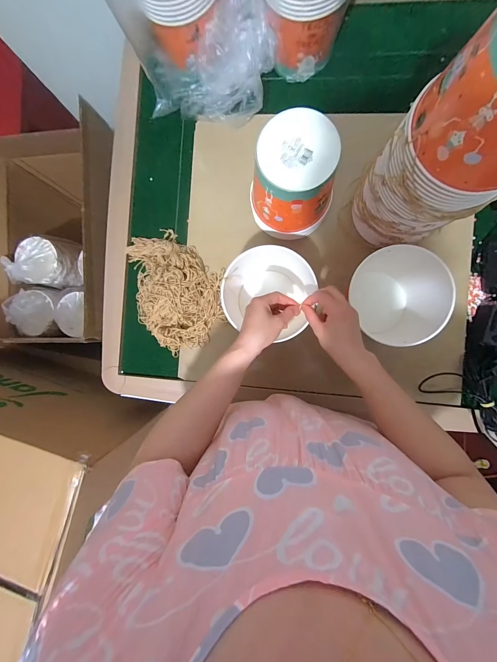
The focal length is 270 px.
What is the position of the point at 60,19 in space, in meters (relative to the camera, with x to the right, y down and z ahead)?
(-0.586, -0.973, 0.824)

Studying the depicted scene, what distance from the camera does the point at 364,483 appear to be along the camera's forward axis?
0.270 m

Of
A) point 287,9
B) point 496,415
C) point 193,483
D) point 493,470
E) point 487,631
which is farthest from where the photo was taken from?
point 493,470

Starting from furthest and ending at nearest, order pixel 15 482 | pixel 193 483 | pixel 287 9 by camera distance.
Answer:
pixel 15 482 → pixel 287 9 → pixel 193 483

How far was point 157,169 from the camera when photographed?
24.54 inches

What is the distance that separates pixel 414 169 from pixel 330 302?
7.70 inches

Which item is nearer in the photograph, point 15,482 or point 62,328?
point 15,482

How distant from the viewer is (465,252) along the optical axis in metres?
0.568

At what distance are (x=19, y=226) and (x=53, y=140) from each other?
38.1 cm

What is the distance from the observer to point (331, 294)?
41.8 cm

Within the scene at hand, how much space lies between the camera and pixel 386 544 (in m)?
0.220

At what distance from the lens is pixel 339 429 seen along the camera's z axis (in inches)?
14.62

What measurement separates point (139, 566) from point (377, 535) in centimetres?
18.9

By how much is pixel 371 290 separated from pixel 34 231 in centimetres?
128.9

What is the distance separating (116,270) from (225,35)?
1.634ft

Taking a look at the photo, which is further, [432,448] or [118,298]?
[118,298]

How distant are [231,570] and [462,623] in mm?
149

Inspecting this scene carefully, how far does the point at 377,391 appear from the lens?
0.393m

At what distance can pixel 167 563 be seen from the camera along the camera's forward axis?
20.7 cm

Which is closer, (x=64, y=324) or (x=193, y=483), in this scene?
(x=193, y=483)

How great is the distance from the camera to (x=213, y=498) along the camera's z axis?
260 mm

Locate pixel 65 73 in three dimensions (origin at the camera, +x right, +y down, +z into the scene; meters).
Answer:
(-0.622, -0.876, 0.902)

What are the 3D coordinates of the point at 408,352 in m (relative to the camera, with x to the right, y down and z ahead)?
(0.350, 0.046, 0.606)
